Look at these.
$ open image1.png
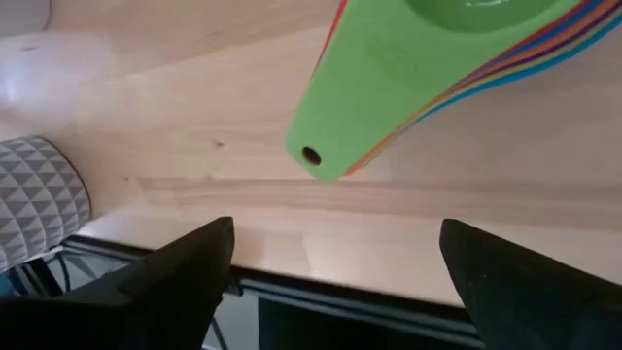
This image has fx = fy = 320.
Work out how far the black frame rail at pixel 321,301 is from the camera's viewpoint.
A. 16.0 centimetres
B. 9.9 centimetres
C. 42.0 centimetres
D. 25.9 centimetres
D

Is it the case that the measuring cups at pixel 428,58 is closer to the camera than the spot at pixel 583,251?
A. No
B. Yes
B

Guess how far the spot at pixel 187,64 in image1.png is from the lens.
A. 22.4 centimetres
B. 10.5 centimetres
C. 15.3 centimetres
A

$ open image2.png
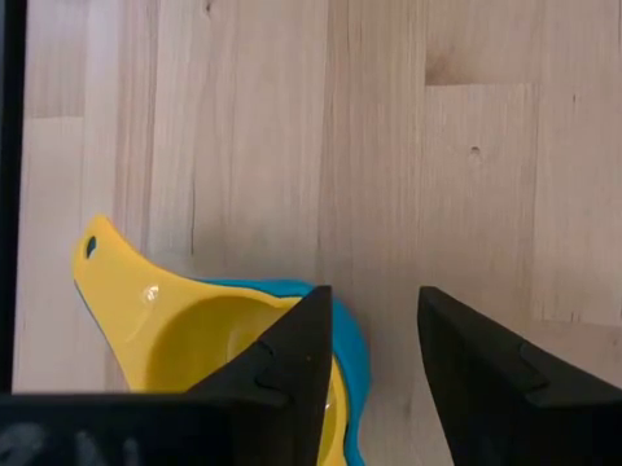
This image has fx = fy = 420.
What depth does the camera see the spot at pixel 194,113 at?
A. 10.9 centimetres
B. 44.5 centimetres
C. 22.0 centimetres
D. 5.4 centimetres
C

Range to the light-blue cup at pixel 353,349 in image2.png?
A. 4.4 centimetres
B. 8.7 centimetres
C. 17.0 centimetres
C

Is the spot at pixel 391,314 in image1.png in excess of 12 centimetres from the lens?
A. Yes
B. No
A

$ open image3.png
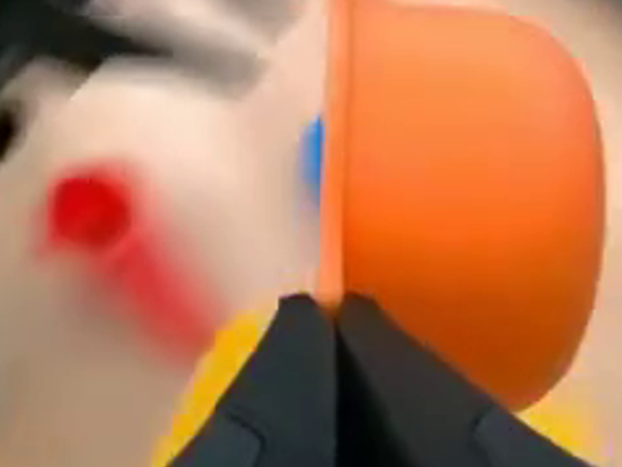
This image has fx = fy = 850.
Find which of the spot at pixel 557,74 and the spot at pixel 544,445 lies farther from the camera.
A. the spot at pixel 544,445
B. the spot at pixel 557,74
B

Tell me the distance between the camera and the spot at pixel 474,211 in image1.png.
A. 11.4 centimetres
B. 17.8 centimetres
B

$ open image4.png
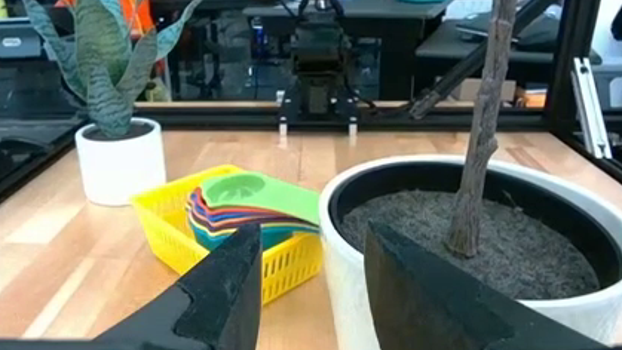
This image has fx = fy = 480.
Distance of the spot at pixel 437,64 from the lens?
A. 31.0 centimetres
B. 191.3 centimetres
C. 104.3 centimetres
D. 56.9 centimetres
C

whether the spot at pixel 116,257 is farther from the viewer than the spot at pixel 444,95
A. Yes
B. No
B

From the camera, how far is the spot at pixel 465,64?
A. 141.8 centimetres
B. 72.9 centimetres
B

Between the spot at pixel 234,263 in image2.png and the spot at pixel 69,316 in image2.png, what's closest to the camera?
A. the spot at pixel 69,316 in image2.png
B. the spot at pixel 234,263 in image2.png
B

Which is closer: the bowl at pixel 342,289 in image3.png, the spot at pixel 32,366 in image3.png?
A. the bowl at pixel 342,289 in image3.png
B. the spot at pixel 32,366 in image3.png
A

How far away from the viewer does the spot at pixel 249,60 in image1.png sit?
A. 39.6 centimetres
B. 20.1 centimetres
B

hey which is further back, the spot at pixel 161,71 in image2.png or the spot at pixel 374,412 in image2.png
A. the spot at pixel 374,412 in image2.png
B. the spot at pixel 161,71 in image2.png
B

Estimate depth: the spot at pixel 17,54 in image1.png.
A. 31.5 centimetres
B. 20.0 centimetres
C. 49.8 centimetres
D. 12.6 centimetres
A

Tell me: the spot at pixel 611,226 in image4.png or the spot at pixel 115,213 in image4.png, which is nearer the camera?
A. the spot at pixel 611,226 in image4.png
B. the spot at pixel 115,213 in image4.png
A

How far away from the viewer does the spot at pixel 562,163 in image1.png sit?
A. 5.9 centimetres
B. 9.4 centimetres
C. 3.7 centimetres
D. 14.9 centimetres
D

